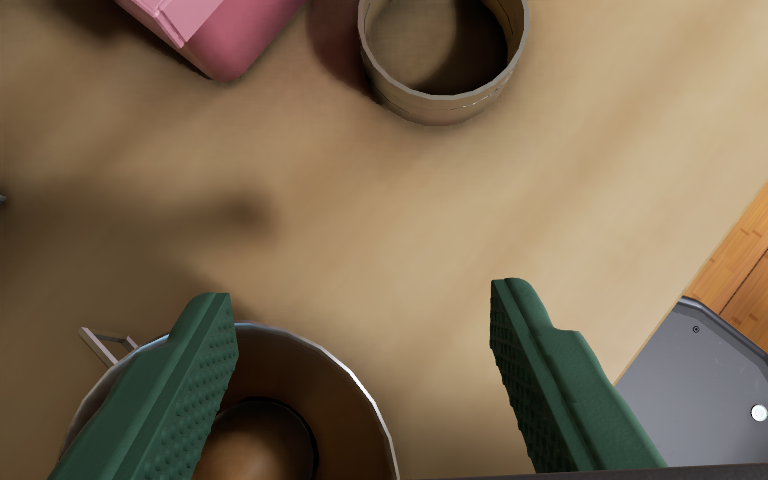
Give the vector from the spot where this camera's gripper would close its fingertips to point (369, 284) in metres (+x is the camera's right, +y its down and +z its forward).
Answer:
(-0.001, 0.000, 0.117)

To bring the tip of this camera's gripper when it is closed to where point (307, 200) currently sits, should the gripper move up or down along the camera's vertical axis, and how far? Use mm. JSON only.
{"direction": "up", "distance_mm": 40}

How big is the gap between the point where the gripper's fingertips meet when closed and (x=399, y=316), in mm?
117

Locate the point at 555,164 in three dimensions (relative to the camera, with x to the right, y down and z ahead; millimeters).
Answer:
(82, -36, 286)

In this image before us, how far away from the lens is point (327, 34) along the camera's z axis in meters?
0.29

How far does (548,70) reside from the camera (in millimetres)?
291

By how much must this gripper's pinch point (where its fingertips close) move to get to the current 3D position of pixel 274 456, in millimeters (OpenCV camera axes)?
(-33, 56, 51)

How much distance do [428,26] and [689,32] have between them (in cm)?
12.8

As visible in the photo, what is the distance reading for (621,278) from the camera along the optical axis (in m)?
0.28

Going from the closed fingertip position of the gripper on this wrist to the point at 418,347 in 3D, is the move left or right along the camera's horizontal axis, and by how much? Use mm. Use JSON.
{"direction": "right", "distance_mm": 22}

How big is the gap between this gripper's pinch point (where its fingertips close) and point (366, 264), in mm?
119

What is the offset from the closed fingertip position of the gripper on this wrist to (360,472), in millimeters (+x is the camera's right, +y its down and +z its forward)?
(-3, 65, 59)

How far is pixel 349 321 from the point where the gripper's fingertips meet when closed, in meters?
0.12

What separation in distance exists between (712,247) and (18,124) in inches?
13.28

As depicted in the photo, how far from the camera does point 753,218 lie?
1048 mm

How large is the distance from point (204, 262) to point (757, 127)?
272mm

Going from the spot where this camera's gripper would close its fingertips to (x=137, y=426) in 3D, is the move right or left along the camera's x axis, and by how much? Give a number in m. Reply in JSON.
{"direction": "left", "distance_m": 0.038}

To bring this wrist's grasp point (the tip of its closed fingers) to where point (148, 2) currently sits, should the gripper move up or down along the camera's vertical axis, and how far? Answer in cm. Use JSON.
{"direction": "up", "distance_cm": 9.8}

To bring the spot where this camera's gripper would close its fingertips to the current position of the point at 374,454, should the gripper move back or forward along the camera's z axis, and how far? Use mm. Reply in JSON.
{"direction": "forward", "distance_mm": 53}

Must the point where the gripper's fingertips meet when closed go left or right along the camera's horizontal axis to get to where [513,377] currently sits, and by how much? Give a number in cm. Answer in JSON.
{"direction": "right", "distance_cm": 3.5}
